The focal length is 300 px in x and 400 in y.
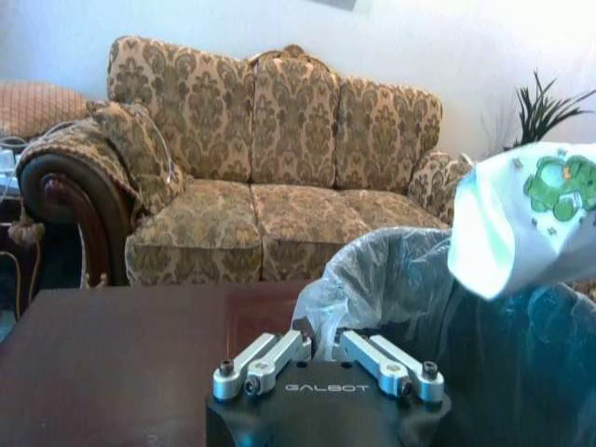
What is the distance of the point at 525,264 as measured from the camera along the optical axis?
186 millimetres

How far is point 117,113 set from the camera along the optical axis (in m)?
1.198

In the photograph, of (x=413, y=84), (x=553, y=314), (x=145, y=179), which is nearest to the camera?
(x=553, y=314)

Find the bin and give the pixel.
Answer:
(466, 344)

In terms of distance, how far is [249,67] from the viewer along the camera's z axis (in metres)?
1.707

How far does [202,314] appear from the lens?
30.22 inches

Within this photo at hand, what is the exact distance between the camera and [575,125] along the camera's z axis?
2.631 metres

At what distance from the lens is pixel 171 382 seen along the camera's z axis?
592mm

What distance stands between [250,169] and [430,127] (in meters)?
1.200

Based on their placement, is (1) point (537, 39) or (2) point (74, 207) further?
(1) point (537, 39)

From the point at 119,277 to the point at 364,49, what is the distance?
1.794 meters

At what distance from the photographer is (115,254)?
115.4 cm

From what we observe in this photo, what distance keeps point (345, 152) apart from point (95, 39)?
1483mm

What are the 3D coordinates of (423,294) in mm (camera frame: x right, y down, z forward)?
(119, 50, 291)

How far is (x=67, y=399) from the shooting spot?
1.745ft

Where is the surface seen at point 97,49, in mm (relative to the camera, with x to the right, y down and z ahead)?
(-1129, -730, 1671)

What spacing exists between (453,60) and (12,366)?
2.629 metres

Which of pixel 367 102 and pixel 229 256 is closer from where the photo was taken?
pixel 229 256
